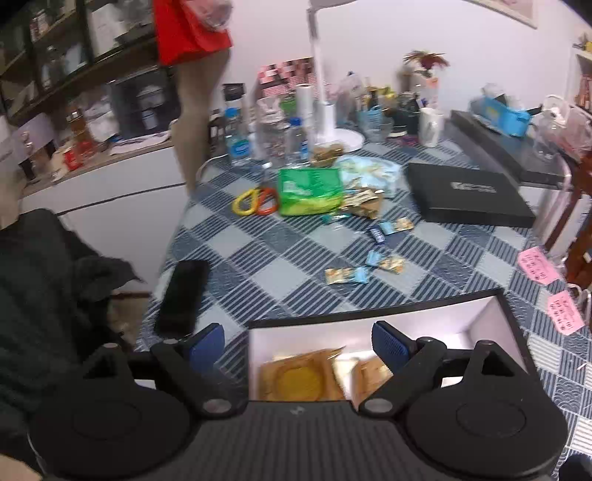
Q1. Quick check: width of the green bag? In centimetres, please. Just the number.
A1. 12.8

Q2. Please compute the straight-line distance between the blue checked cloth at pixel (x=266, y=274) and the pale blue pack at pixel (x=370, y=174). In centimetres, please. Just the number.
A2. 32.7

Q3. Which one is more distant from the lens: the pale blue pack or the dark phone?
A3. pale blue pack

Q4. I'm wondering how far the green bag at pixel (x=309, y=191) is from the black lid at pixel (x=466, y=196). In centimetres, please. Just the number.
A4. 36.5

